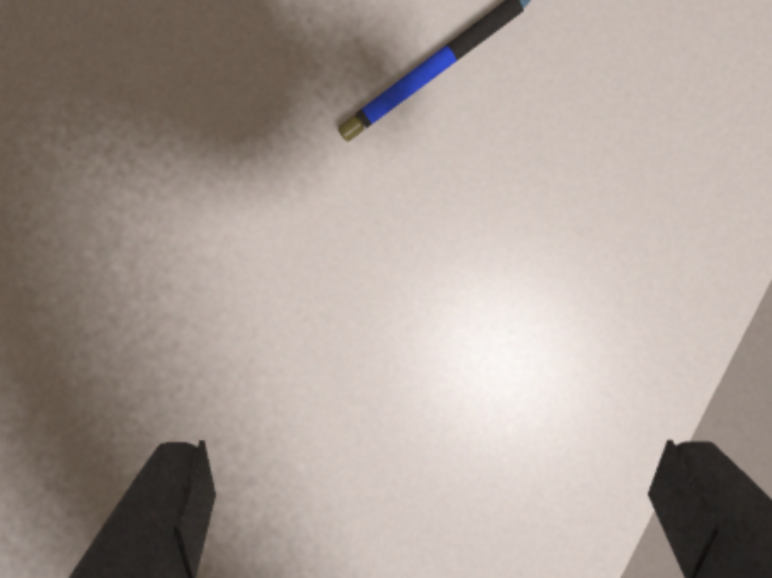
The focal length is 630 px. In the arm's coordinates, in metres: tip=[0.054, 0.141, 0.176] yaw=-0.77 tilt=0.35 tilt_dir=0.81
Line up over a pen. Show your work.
Pen: pixel (437, 62)
Spot straight below the gripper: (396, 268)
Gap right in the image ≈ 0.014 m
Gap up in the image ≈ 0.078 m
Image right, in the arm's axes = (cos(yaw), sin(yaw)) = (cos(-0.77), sin(-0.77)) = (0.718, -0.696)
Image up, in the arm's axes = (-sin(yaw), cos(yaw)) = (0.696, 0.718)
Move = gap right × image right + gap up × image up = 0.014 × (0.718, -0.696) + 0.078 × (0.696, 0.718) = (0.064, 0.046) m
Target = tip + move = (0.054, 0.141) + (0.064, 0.046) = (0.118, 0.187) m
Distance to move = √(0.064² + 0.046²) = 0.079 m
Lined up before moving (within 0.02 m)? 0.079 ≥ 0.02, so no
